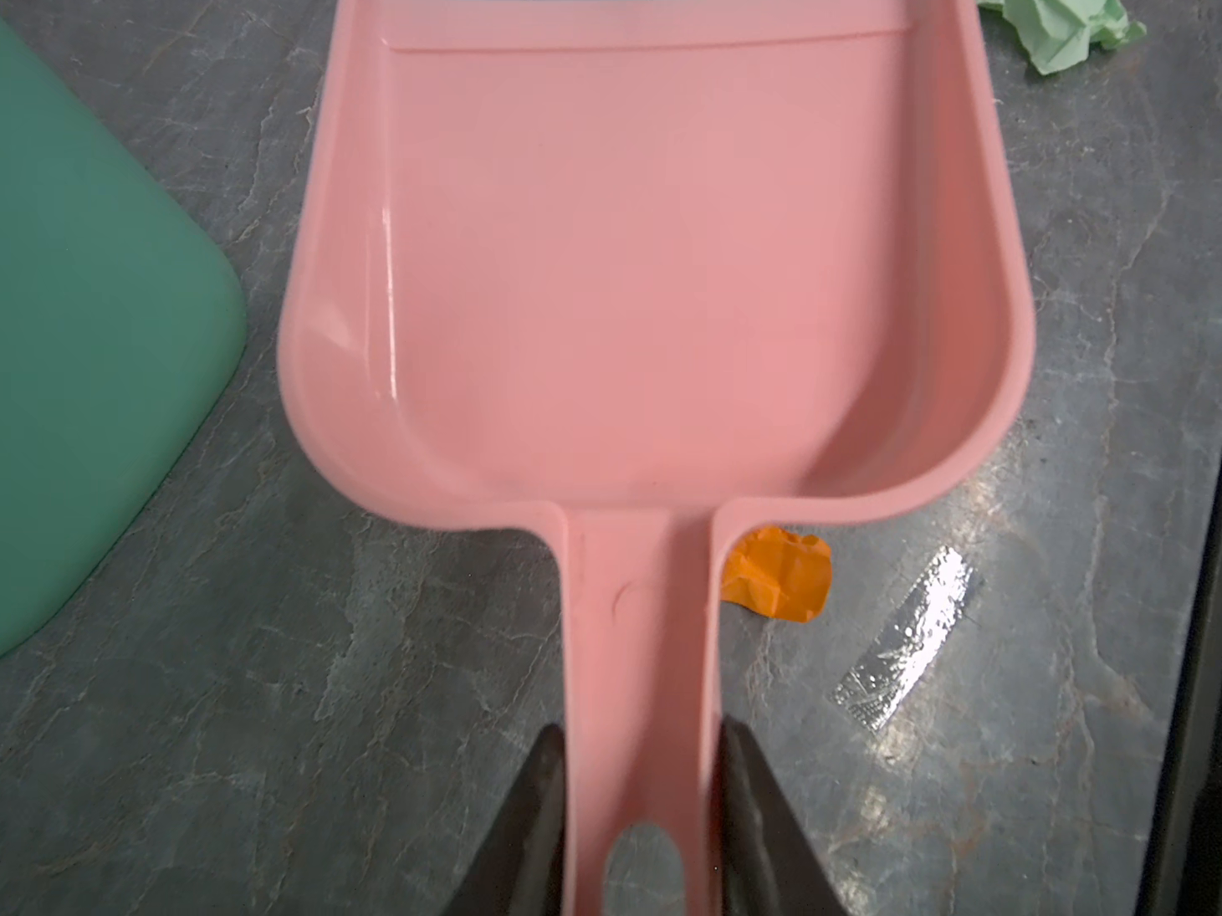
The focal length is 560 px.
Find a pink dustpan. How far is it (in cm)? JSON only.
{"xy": [656, 319], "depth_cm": 13.2}
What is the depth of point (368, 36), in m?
0.134
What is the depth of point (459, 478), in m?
0.127
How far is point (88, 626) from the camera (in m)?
0.205
